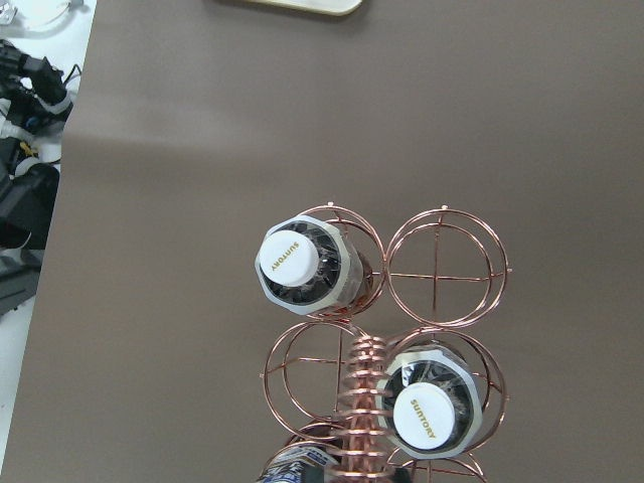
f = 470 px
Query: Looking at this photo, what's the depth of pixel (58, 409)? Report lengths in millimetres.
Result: 552 millimetres
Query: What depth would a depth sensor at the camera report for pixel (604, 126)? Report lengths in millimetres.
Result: 539 millimetres
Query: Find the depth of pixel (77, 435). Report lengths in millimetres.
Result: 548 millimetres
